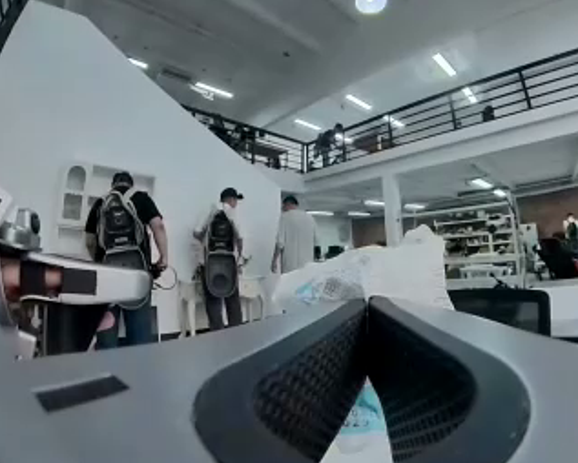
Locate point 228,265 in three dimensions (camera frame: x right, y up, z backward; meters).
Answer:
(-0.636, -0.360, -3.058)

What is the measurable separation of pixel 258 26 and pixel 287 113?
251.4 centimetres

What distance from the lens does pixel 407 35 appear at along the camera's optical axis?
13.853ft

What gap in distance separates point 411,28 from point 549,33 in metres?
2.705

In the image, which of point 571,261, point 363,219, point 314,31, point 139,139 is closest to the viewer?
point 571,261

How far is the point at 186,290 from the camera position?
3.256 metres

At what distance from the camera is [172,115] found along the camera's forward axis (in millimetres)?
3448

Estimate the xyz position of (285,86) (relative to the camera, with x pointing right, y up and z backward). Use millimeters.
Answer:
(-253, 3922, -6979)

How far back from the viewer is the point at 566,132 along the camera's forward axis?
224.9cm

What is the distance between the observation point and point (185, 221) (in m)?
3.489

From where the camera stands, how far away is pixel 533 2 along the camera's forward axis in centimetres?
226.5

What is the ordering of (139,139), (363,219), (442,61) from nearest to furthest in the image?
(139,139), (442,61), (363,219)

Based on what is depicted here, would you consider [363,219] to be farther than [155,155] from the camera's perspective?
Yes

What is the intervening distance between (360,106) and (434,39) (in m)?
2.788

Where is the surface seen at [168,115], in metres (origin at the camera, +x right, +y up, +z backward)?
(-1.638, 1.421, -3.424)

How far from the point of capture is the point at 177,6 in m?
4.686

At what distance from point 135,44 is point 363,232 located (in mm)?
7532

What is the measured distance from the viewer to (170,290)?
3310 mm

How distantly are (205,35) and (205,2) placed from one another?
2.939 feet

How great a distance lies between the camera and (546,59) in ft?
7.682

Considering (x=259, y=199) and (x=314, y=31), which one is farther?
(x=314, y=31)

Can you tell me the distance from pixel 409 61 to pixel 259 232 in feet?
15.045

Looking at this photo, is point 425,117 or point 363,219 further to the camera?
point 363,219
